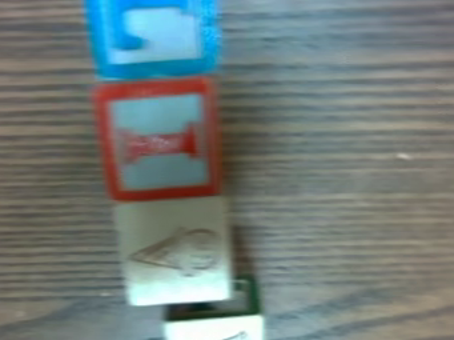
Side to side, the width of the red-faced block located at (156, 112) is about 2.9 cm.
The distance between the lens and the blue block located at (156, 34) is 10.1 cm.
